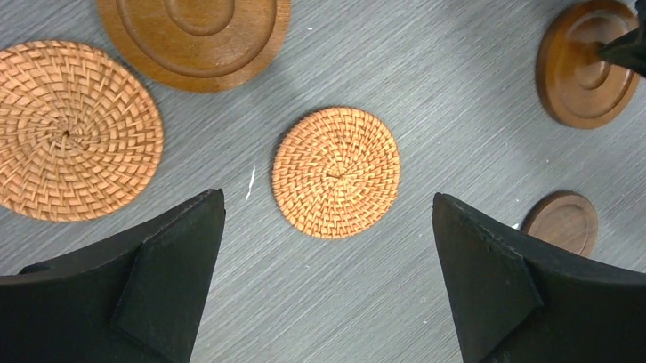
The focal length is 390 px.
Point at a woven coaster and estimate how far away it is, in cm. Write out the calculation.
Position in the image: (60, 127)
Edges: (60, 42), (60, 221)
Size in pixels = 221 − 42 = 179 px
Real size ≈ 10.6 cm
Depth = focal length × real size ÷ size in pixels = 390 × 10.6 ÷ 179 = 23.1 cm
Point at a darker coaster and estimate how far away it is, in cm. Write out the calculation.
Position in the image: (586, 86)
Edges: (588, 1), (588, 128)
Size in pixels = 128 − 1 = 127 px
Real size ≈ 10.8 cm
Depth = focal length × real size ÷ size in pixels = 390 × 10.8 ÷ 127 = 33.2 cm
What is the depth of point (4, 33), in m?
0.209
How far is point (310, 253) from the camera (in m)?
0.294
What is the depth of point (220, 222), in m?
0.144
